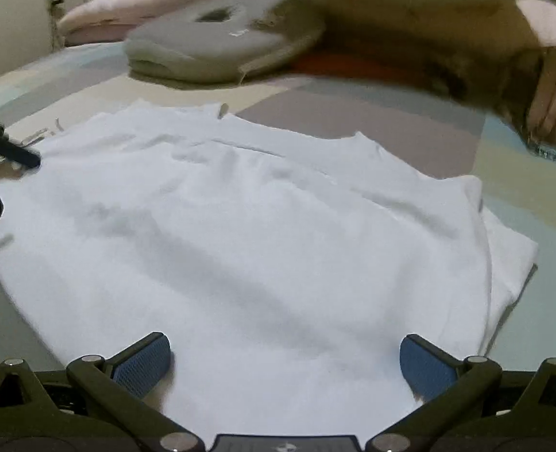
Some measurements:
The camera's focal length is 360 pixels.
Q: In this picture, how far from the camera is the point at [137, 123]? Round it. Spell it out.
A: thirty-four centimetres
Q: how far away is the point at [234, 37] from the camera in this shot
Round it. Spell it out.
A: forty-six centimetres
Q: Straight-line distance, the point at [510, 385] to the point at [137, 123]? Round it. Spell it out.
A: thirty-seven centimetres
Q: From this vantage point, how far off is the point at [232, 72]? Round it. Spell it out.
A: forty-six centimetres
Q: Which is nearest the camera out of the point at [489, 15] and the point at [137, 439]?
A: the point at [137, 439]
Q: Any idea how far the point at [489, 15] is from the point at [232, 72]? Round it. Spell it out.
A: forty centimetres
